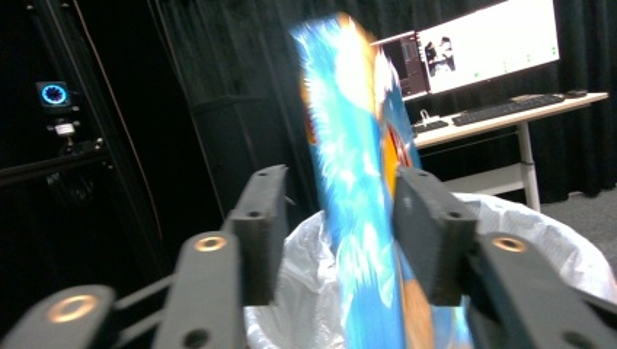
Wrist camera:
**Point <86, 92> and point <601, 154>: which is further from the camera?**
point <601, 154>

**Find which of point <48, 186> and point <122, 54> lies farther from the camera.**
point <122, 54>

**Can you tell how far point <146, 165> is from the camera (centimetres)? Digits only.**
118.8

